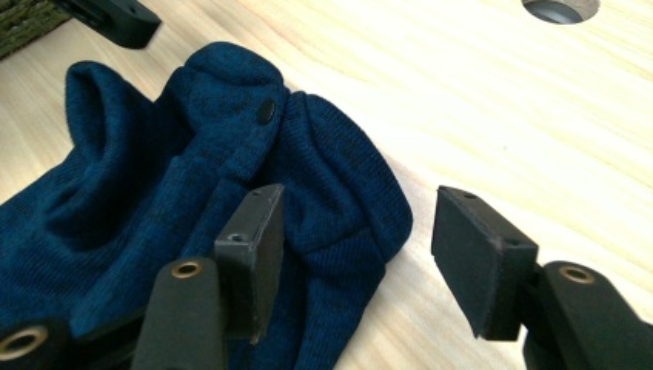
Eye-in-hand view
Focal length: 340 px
Find the distance between the point at (430, 34) and the point at (327, 30). [meters] A rough figure will do. -> 0.07 meters
Which one's nearer, the point at (19, 110) or the point at (609, 74)? -> the point at (609, 74)
Which one is farther, camera-wise: the point at (430, 34) or the point at (381, 299)? -> the point at (430, 34)
quick q: the point at (327, 30) farther from cam than the point at (479, 144)? -> yes
